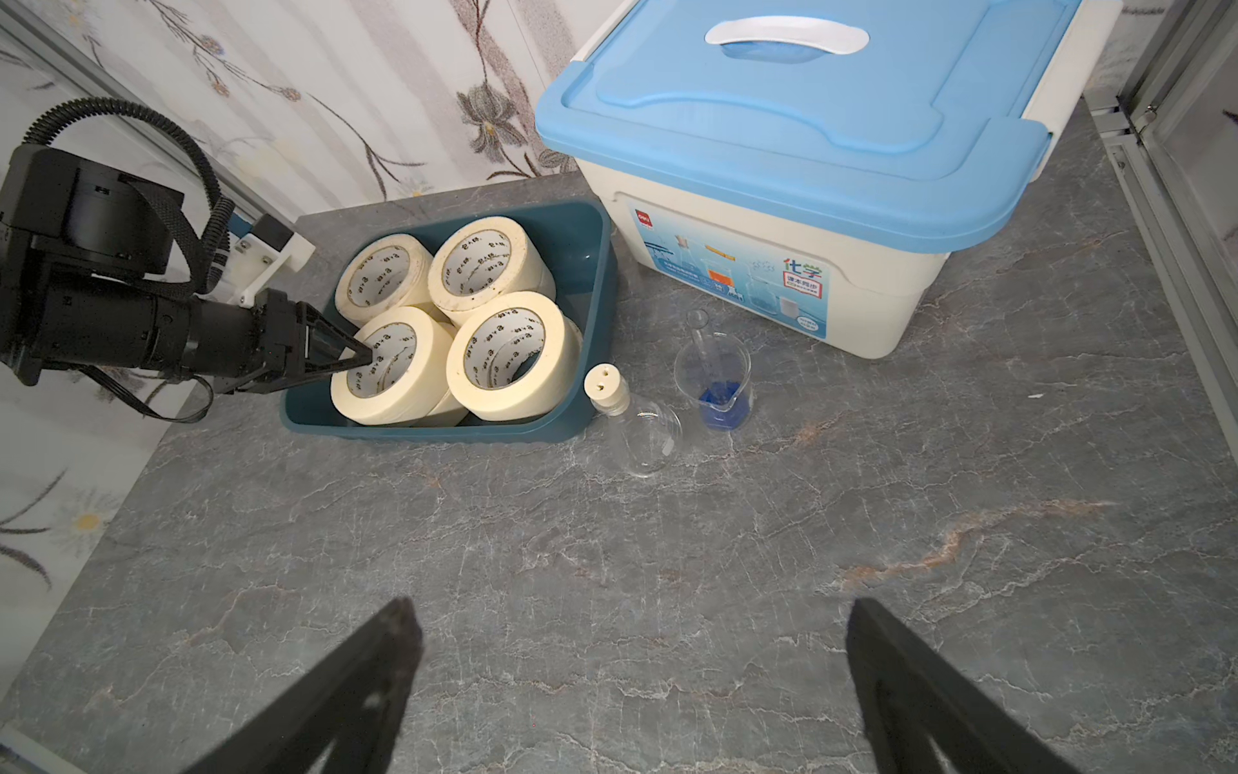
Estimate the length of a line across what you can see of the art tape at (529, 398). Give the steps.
Physical size ≈ 11.5 cm
Opposite edges: (467, 408), (562, 312)
Apparent size = √((562 - 467)² + (408 - 312)²) = 135 px
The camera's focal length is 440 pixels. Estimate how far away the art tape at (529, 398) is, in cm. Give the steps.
Depth = focal length × physical size / apparent size = 440 × 11.5 / 135 = 37.5 cm
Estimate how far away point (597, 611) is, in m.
0.345
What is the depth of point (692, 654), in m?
0.313
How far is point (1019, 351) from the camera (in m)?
0.335
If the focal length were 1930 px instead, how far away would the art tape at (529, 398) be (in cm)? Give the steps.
Depth = focal length × physical size / apparent size = 1930 × 11.5 / 135 = 164.4 cm
